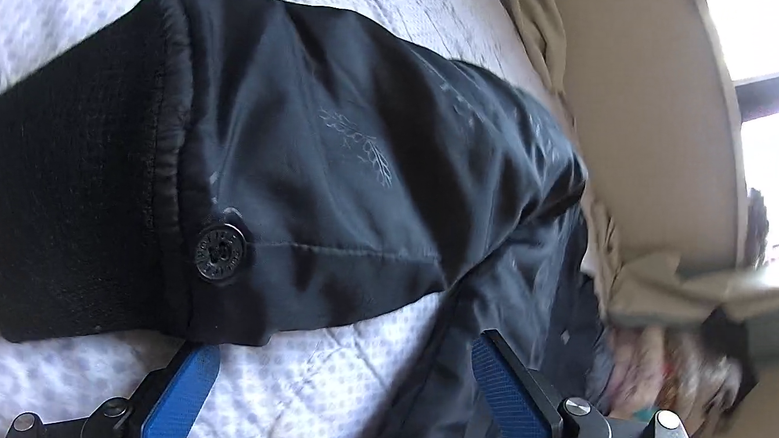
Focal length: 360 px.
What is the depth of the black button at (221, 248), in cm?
8.4
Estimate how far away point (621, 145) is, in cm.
73.2
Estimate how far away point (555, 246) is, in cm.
32.7
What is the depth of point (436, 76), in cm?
14.1
